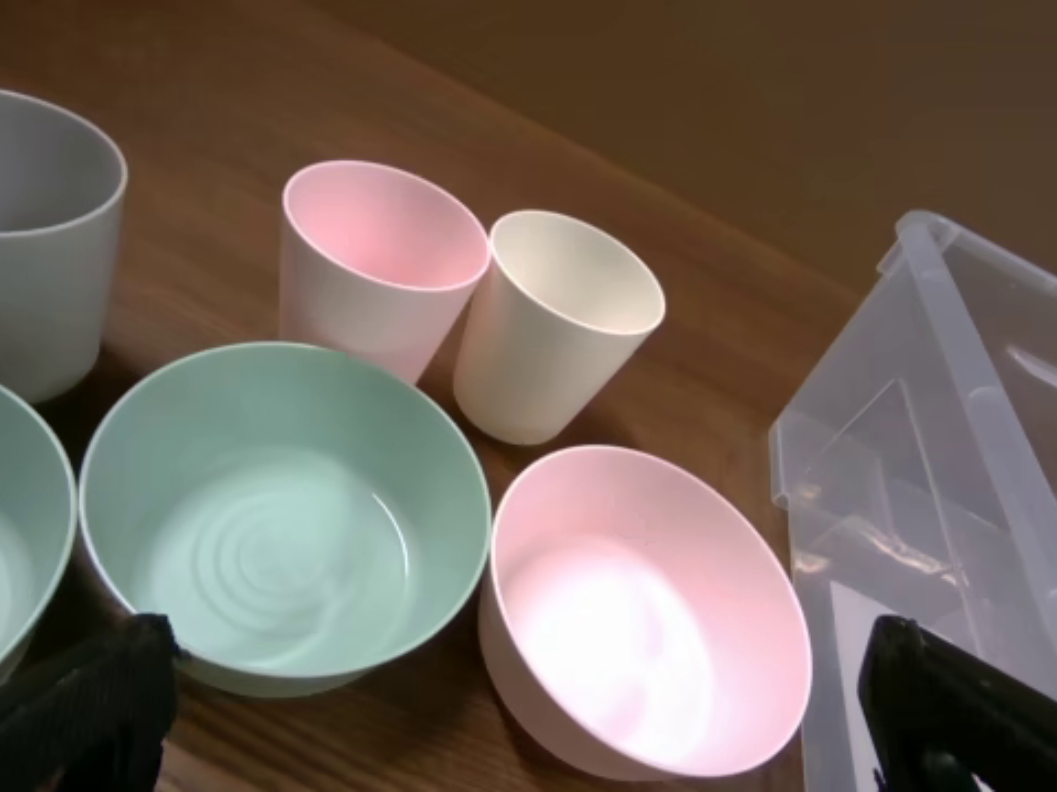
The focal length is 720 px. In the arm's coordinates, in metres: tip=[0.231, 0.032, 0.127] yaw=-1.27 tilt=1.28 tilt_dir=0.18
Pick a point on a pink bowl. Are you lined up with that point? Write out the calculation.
Pink bowl: at (644, 606)
Spot straight below the gripper: below the image
Error right in the image: about 0.107 m
Error up in the image: about 0.103 m
Image right, in the arm's axes = (cos(yaw), sin(yaw)) = (cos(-1.27), sin(-1.27)) = (0.296, -0.955)
Image up, in the arm's axes = (-sin(yaw), cos(yaw)) = (0.955, 0.296)
Move = error right * image right + error up * image up = 0.107 * (0.296, -0.955) + 0.103 * (0.955, 0.296) = (0.130, -0.072) m
New position = tip + move = (0.231, 0.032) + (0.130, -0.072) = (0.361, -0.040) m
Length of the move = sqrt(0.130^2 + (-0.072)^2) = 0.149 m
Lined up (within 0.02 m)? 0.149 >= 0.02, so no
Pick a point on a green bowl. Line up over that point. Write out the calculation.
Green bowl: at (278, 518)
Spot straight below the gripper: below the image
Error right in the image: about -0.037 m
Error up in the image: about 0.107 m
Image right, in the arm's axes = (cos(yaw), sin(yaw)) = (cos(-1.27), sin(-1.27)) = (0.296, -0.955)
Image up, in the arm's axes = (-sin(yaw), cos(yaw)) = (0.955, 0.296)
Move = error right * image right + error up * image up = -0.037 * (0.296, -0.955) + 0.107 * (0.955, 0.296) = (0.091, 0.067) m
New position = tip + move = (0.231, 0.032) + (0.091, 0.067) = (0.322, 0.099) m
Length of the move = sqrt(0.091^2 + 0.067^2) = 0.113 m
Lined up already (within 0.02 m)? 0.113 >= 0.02, so no
